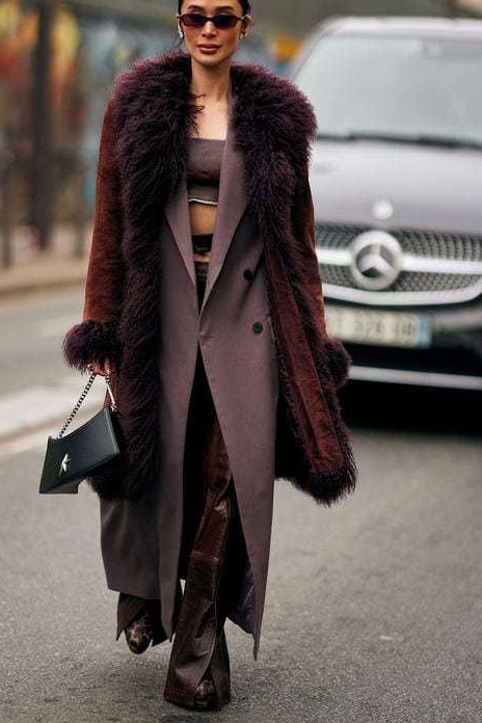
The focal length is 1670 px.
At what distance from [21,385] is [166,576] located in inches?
210

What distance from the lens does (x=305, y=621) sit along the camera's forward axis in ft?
16.4

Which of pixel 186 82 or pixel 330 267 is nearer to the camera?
pixel 186 82

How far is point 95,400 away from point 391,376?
1.95 meters

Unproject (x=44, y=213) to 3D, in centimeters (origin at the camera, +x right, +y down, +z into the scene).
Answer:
(-243, -183, 2060)

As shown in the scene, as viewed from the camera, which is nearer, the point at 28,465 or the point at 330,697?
the point at 330,697

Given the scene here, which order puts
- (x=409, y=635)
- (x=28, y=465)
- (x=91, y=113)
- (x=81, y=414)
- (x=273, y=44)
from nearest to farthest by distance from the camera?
1. (x=409, y=635)
2. (x=28, y=465)
3. (x=81, y=414)
4. (x=91, y=113)
5. (x=273, y=44)

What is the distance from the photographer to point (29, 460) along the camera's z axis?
7.33 metres

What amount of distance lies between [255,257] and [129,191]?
0.34m

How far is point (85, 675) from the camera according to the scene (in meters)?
4.35

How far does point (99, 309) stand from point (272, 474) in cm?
59

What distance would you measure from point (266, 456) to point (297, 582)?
4.68 ft

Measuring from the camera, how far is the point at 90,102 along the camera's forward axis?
950 inches

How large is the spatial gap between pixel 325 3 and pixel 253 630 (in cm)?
3160

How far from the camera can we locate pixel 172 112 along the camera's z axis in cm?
404

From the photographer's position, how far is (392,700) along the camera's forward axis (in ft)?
14.0

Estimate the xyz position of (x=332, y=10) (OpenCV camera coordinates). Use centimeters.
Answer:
(194, -739, 3528)

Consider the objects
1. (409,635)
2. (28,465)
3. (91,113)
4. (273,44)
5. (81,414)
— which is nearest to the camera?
(409,635)

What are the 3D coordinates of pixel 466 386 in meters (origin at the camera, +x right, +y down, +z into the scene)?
(1.06, 0.12, 7.82)

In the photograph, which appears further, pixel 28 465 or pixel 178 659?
pixel 28 465

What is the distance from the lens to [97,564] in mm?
5534

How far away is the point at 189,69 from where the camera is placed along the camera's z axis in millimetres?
4158

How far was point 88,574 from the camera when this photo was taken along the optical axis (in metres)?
5.39
